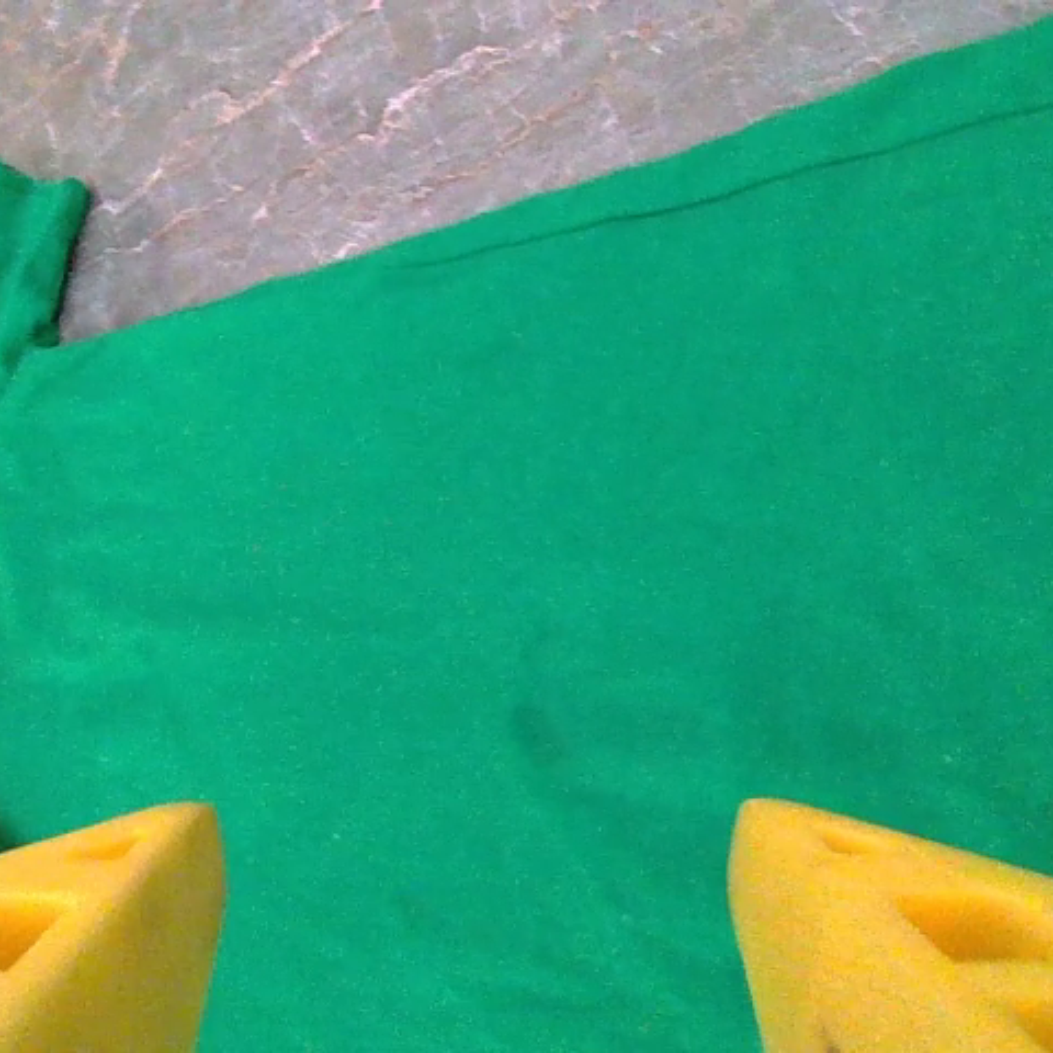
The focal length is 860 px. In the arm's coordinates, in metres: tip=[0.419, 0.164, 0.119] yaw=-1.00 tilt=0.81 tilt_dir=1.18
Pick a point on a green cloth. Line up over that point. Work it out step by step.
Green cloth: pixel (610, 510)
Spot straight below the gripper: (714, 766)
Offset right in the image ≈ -0.020 m
Offset up in the image ≈ 0.054 m
Image right, in the arm's axes = (cos(yaw), sin(yaw)) = (cos(-1.00), sin(-1.00)) = (0.540, -0.841)
Image up, in the arm's axes = (-sin(yaw), cos(yaw)) = (0.841, 0.540)
Move = offset right × image right + offset up × image up = -0.020 × (0.540, -0.841) + 0.054 × (0.841, 0.540) = (0.035, 0.046) m
Goal = tip + move = (0.419, 0.164) + (0.035, 0.046) = (0.454, 0.210) m
Length of the move = √(0.035² + 0.046²) = 0.058 m
Lined up already (within 0.02 m)? 0.058 ≥ 0.02, so no
